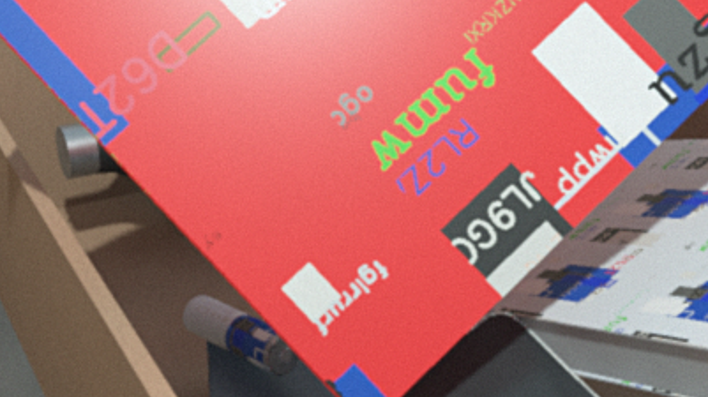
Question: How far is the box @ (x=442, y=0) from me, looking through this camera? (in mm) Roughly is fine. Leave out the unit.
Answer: 389

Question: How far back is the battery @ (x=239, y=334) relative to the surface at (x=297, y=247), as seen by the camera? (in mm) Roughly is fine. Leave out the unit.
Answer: 109

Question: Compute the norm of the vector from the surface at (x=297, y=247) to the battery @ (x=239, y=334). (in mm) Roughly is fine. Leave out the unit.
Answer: 121

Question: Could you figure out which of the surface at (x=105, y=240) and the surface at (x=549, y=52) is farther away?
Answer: surface at (x=105, y=240)

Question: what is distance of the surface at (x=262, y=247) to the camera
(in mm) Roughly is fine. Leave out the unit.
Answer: 376

